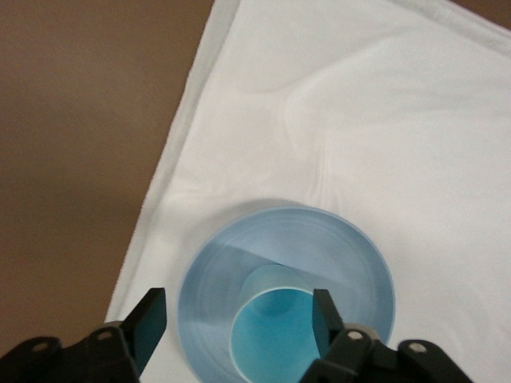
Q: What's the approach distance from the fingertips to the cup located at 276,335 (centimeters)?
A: Approx. 10.0 cm
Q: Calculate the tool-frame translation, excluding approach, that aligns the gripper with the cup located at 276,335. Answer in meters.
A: Right by 0.026 m, then down by 0.070 m
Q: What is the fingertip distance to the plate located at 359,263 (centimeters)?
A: Approx. 16.3 cm
